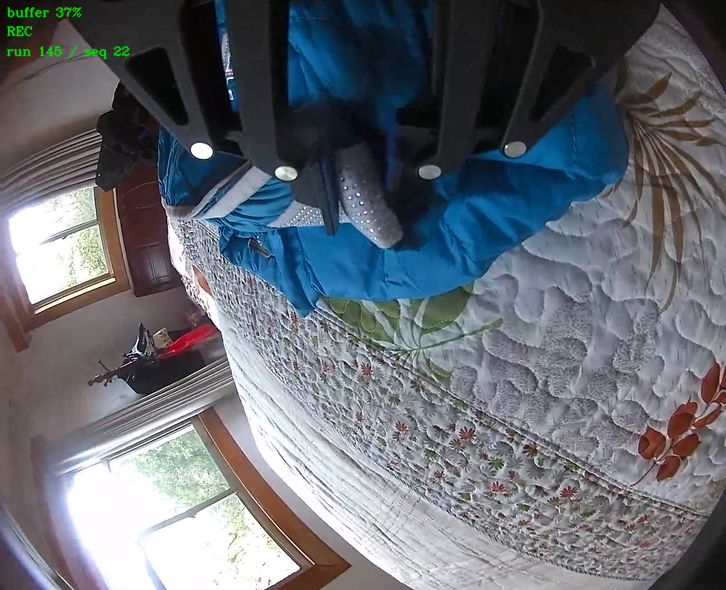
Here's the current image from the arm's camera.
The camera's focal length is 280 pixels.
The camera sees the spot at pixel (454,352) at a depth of 170 mm.
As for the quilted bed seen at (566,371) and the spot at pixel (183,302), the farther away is the spot at pixel (183,302).
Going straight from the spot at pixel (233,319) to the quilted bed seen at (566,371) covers 482 mm.
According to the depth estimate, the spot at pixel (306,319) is 281 mm from the camera.
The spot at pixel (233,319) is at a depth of 460 mm.
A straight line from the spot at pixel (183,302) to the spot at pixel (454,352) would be 2898 mm long.
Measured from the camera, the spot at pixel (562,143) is 69 mm away.
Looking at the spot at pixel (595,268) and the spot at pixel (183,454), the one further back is the spot at pixel (183,454).
